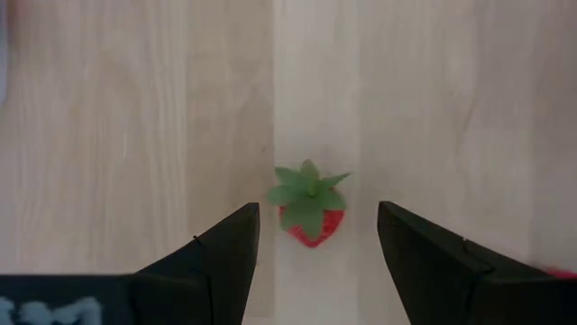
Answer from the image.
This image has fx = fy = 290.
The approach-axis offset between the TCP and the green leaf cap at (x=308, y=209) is 3 centimeters.
